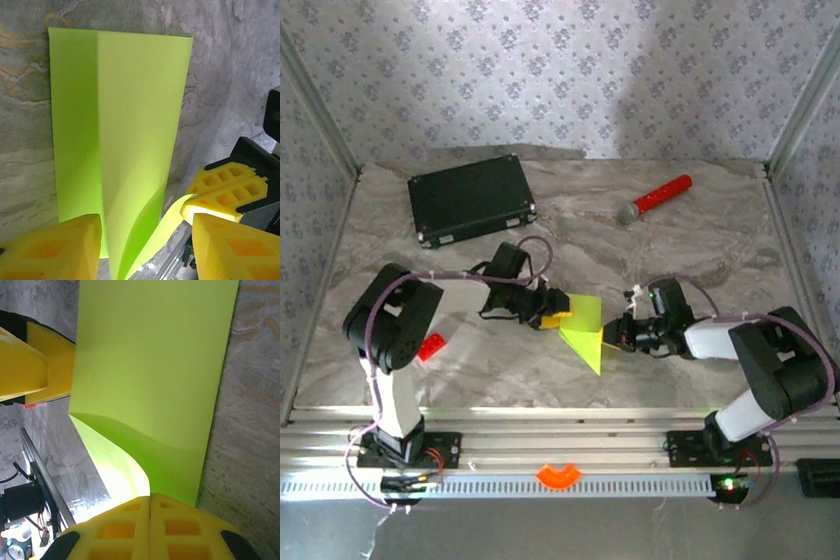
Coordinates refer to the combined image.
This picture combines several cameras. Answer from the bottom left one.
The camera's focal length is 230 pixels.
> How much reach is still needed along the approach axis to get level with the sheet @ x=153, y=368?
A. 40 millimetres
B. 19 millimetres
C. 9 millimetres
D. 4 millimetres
A.
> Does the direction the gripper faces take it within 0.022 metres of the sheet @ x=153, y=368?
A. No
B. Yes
A.
